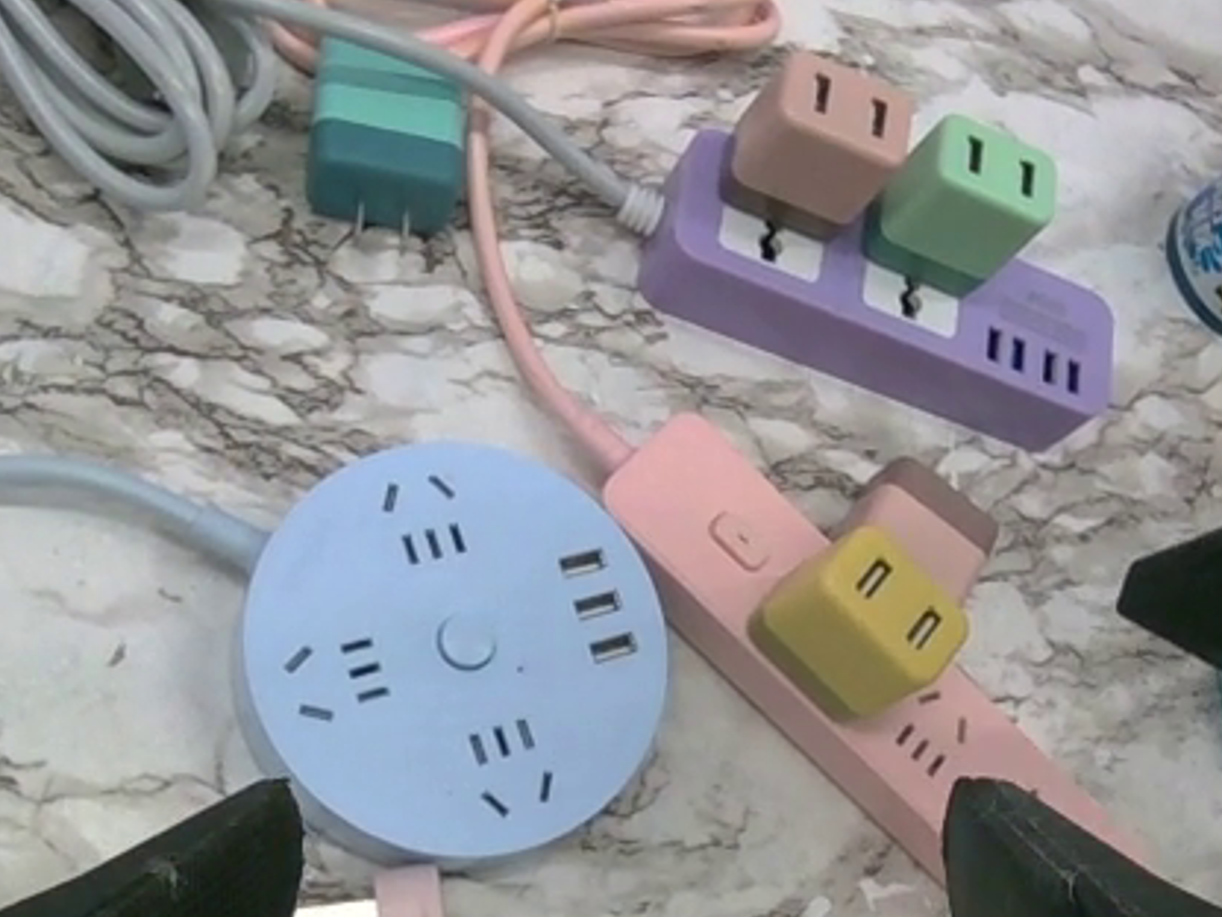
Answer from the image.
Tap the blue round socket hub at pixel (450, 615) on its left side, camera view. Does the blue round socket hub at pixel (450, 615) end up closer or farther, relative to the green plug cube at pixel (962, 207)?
closer
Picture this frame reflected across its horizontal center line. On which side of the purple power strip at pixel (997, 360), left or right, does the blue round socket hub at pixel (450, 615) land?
left
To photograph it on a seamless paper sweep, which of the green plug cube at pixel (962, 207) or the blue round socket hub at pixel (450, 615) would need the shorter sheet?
the green plug cube
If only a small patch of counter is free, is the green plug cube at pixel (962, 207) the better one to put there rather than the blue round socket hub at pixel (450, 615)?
yes
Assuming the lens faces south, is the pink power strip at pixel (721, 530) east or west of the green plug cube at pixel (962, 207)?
east
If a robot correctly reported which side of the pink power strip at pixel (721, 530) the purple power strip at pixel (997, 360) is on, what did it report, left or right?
right
